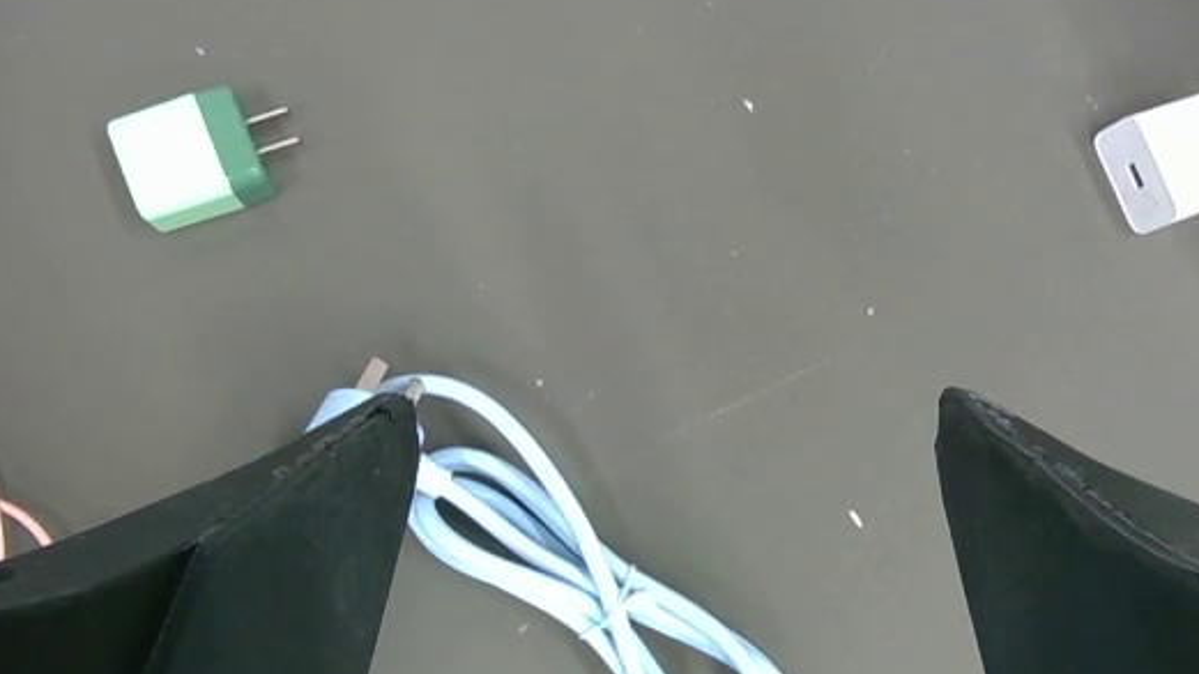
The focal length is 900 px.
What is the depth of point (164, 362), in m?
0.329
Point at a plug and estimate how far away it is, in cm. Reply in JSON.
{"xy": [192, 169], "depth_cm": 32.0}
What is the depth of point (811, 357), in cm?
38.6
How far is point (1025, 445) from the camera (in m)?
0.114
